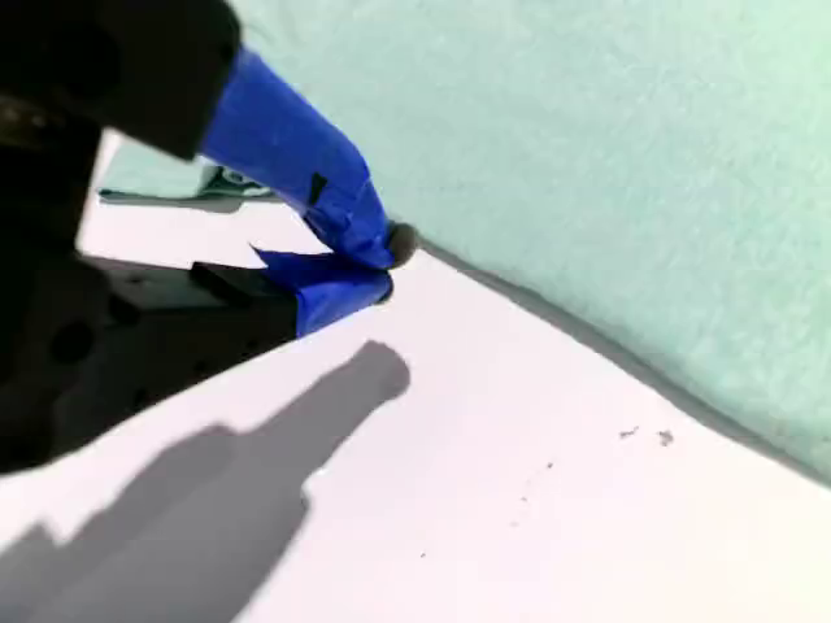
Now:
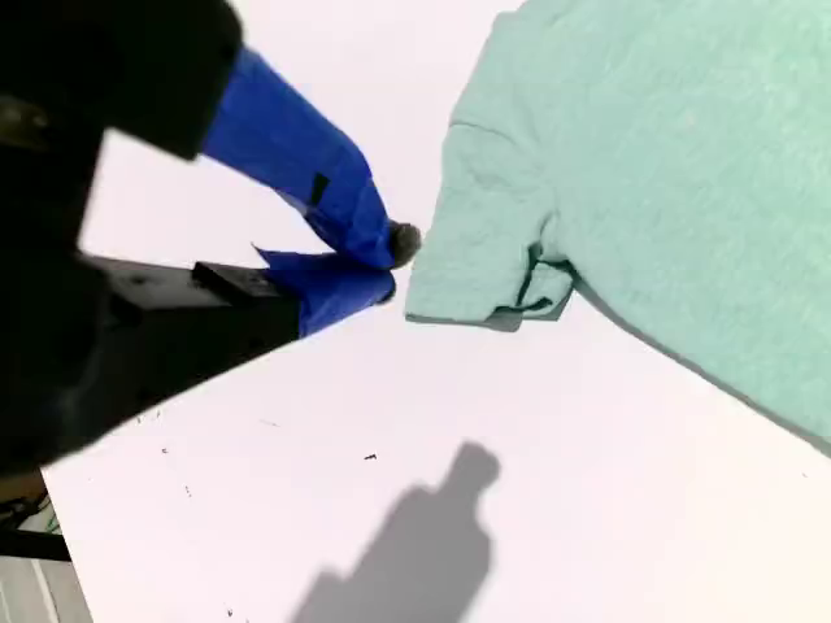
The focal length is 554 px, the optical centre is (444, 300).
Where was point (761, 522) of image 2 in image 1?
[436, 371]
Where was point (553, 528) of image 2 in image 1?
[252, 395]
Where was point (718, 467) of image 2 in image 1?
[414, 335]
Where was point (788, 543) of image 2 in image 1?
[452, 383]
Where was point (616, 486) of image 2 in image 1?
[324, 355]
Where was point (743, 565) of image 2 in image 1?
[413, 404]
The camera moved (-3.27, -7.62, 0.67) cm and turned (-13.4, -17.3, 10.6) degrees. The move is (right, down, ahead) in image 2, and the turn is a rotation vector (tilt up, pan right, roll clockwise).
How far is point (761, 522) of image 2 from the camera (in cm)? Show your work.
Match in image 1: (436, 371)
Lens distortion: too large to triangulate
Depth by eye ≈ 13.7 cm
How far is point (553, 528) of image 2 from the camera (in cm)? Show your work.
Match in image 1: (252, 395)
Lens distortion: too large to triangulate
Depth by eye ≈ 16.2 cm
